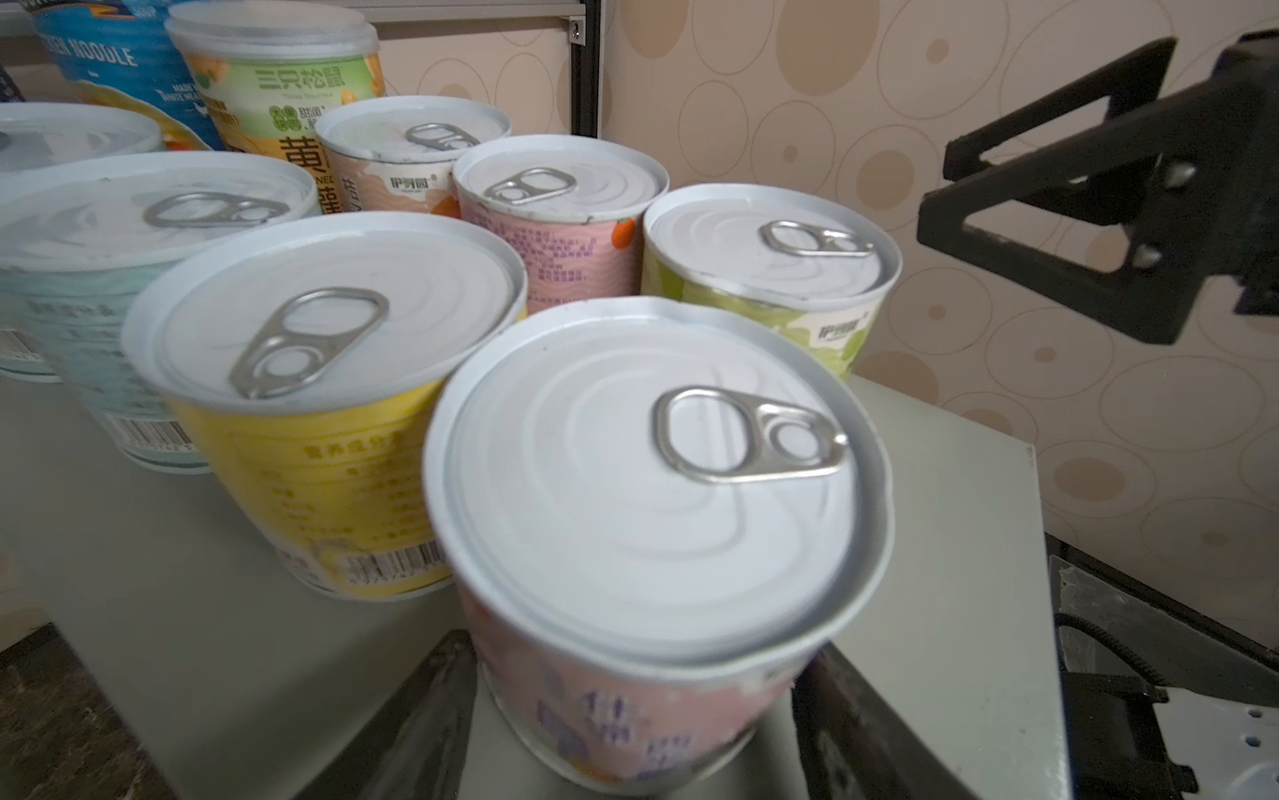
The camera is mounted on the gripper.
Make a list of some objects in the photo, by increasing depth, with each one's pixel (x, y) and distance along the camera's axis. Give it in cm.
1. yellow can: [308, 363], 8.1 cm
2. green can: [813, 271], 12.3 cm
3. yellow can: [264, 73], 17.6 cm

